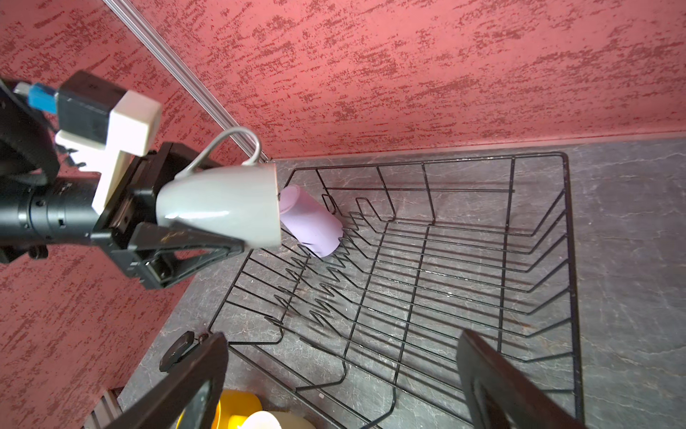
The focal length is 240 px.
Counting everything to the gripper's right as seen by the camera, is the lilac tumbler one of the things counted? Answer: no
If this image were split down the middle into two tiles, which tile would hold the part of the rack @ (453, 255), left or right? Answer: right
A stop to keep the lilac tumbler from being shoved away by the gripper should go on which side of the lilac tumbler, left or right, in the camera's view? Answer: left
